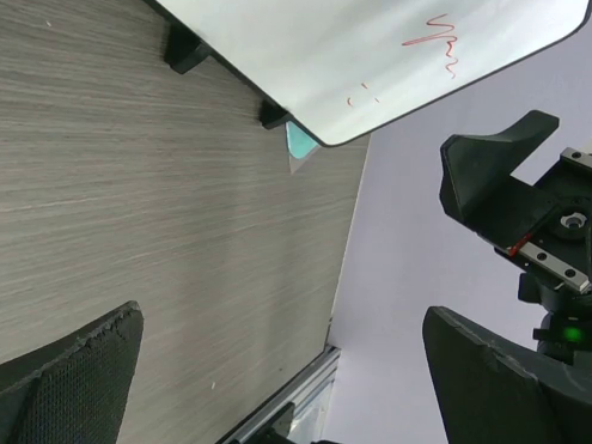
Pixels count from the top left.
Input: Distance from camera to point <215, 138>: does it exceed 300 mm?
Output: Yep.
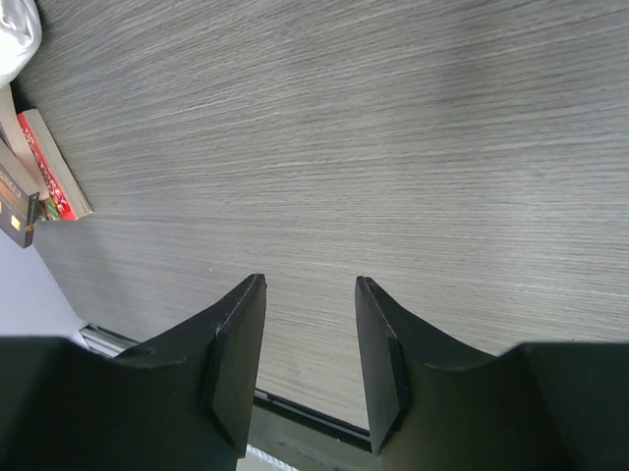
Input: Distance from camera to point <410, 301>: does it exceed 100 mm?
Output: Yep.
